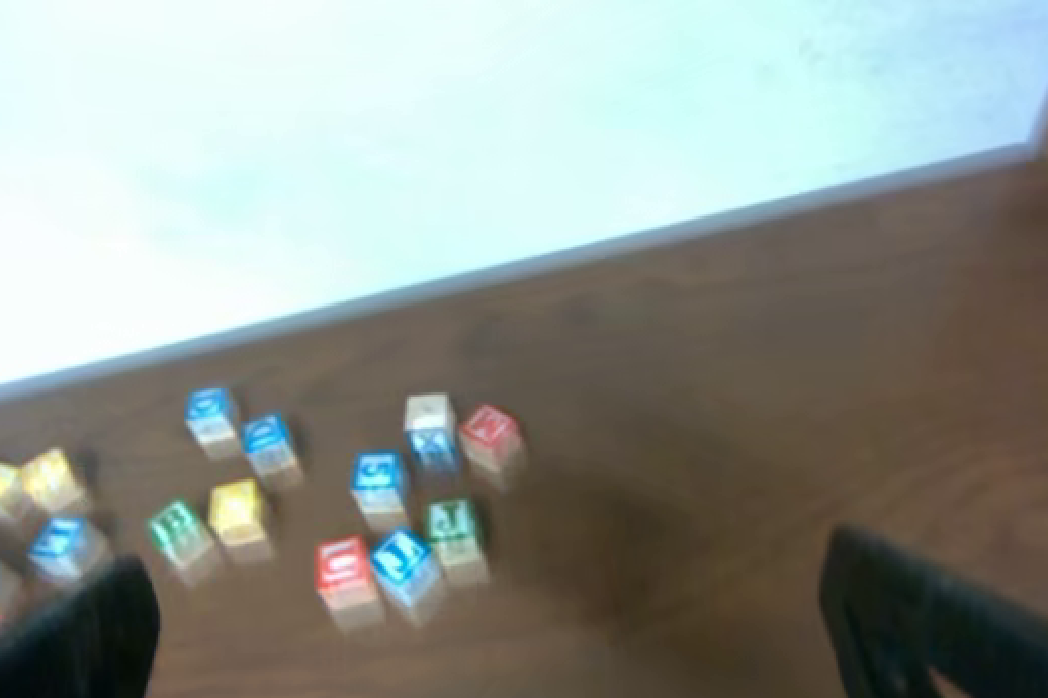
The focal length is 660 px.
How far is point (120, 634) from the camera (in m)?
0.085
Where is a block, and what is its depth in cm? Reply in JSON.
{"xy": [213, 407], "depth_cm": 50.1}
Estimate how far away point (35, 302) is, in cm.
55.6
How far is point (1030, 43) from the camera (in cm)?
54.1
